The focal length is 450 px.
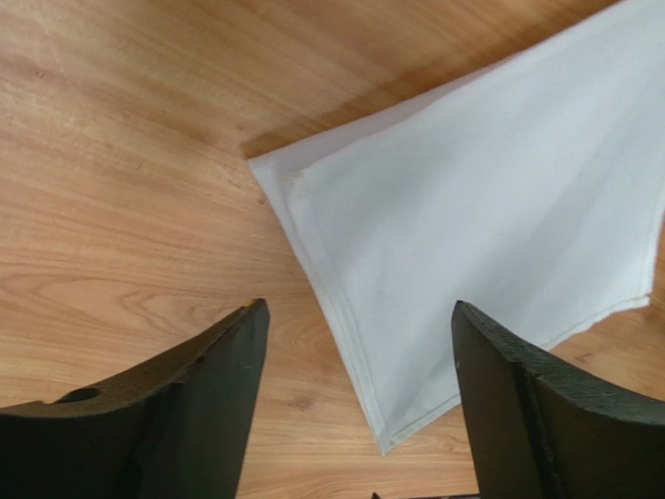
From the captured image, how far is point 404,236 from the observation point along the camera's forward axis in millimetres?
235

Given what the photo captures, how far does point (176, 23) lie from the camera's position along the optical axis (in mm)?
152

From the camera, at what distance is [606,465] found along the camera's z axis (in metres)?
0.052

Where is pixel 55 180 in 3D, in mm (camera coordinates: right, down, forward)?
(-99, -25, 167)

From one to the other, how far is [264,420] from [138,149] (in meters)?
0.186

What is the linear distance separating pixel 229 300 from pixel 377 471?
237 millimetres

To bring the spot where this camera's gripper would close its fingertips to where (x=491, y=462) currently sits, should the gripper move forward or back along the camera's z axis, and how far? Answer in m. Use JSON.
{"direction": "back", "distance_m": 0.053}

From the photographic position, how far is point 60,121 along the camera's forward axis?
0.157 metres

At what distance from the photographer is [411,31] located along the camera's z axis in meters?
0.177

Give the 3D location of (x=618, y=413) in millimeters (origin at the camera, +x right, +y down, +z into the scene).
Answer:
(40, 23, 59)

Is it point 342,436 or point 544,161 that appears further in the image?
point 342,436

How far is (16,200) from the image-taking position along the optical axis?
167 mm

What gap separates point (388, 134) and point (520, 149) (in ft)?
0.255

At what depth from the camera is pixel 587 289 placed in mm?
320

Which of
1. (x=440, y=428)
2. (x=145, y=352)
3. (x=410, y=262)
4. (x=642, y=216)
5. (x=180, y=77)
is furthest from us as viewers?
(x=440, y=428)

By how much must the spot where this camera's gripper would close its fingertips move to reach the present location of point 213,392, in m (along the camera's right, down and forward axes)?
(-0.033, 0.009, -0.056)

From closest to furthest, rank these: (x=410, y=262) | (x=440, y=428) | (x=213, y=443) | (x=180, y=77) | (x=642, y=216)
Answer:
(x=213, y=443) → (x=180, y=77) → (x=410, y=262) → (x=642, y=216) → (x=440, y=428)

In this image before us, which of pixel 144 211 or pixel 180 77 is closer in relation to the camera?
pixel 180 77

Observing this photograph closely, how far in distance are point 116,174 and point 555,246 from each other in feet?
0.824

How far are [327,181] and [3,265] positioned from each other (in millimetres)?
131

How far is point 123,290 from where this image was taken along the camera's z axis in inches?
7.90

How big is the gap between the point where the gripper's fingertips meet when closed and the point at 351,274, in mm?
86

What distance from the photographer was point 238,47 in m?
0.161

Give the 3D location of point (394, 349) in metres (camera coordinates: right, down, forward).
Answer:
(0.039, 0.063, 0.281)

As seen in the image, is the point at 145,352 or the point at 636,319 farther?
the point at 636,319

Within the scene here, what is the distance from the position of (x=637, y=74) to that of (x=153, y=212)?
24.6 cm

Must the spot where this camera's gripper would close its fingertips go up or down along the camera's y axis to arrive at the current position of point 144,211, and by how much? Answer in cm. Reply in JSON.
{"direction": "up", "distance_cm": 3.5}
